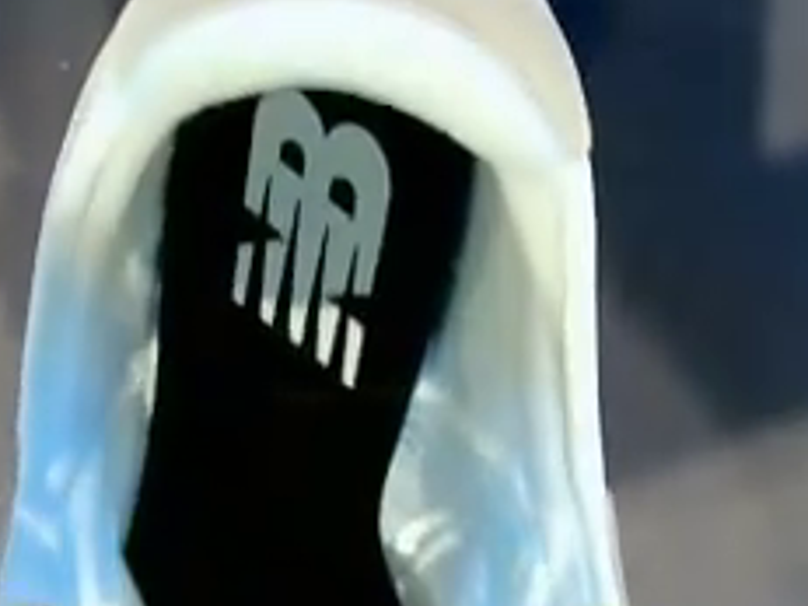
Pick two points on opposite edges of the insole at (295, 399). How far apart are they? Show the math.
True size: about 5.3 cm
Edges: (156, 383), (403, 413)
Size in the image = sqrt((403 - 156)^2 + (413 - 383)^2) = 249 px
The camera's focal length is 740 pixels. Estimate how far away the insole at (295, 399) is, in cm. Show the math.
Depth = focal length * true size / size in the image = 740 * 5.3 / 249 = 15.8 cm
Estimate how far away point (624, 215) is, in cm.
18.4
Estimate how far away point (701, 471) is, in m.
0.216
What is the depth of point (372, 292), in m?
0.149
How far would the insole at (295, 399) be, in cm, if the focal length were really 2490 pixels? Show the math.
Depth = focal length * true size / size in the image = 2490 * 5.3 / 249 = 53.0 cm
